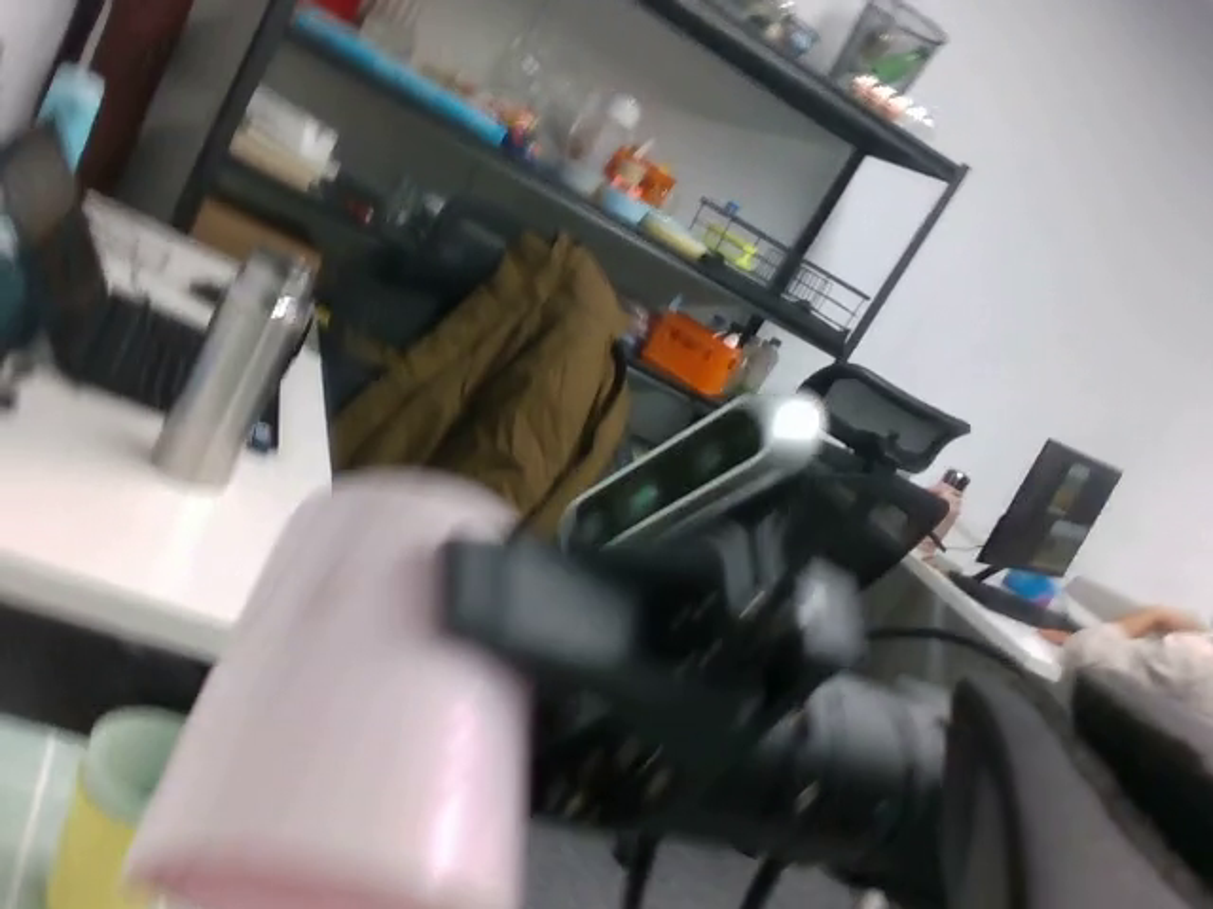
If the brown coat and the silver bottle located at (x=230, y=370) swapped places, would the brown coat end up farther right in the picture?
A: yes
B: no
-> B
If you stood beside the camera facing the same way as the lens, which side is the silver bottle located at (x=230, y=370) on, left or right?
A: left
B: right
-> A
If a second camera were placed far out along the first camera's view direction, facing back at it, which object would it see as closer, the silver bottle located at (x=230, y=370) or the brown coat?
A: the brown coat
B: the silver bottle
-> A
